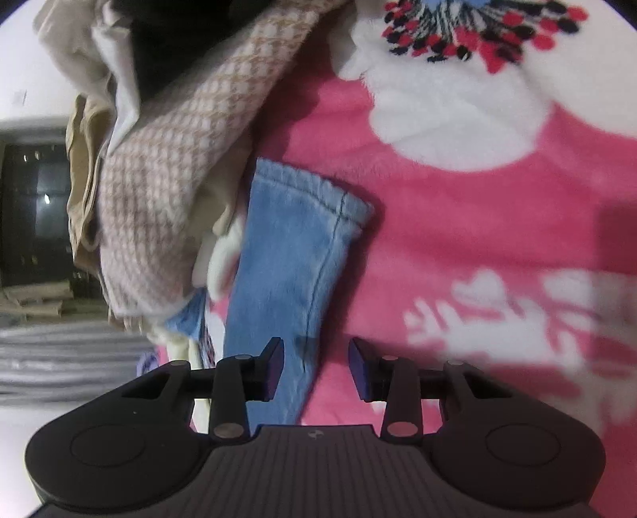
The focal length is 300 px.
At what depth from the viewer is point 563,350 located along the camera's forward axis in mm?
88

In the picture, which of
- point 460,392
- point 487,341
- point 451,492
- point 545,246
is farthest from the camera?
point 487,341

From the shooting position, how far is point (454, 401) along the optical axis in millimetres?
71

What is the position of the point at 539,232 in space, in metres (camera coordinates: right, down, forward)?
(0.092, -0.018, 0.097)

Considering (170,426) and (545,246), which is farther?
(545,246)

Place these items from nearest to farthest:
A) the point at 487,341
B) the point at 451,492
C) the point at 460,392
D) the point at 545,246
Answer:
the point at 451,492 < the point at 460,392 < the point at 545,246 < the point at 487,341

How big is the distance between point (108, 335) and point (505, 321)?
6.339ft

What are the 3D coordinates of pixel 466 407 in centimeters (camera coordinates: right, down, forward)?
(3.7, 3.3, 6.2)

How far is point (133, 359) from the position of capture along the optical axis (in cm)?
154.4

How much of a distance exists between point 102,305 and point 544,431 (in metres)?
1.879

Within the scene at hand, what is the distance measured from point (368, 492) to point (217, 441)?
33 mm

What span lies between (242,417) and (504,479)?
0.060m

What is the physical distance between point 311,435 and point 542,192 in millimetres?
124

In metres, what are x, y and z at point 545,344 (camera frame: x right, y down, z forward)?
(0.095, 0.029, 0.095)

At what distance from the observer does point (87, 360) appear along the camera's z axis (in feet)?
4.528

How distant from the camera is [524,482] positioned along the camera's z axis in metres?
0.035

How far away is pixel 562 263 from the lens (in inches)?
3.51

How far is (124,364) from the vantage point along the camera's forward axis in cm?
151.7

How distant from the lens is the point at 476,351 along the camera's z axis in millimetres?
122

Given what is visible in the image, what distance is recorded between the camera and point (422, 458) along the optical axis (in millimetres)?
48

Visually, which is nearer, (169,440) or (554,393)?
(169,440)

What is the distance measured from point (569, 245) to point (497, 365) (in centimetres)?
6.3

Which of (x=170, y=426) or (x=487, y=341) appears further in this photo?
(x=487, y=341)
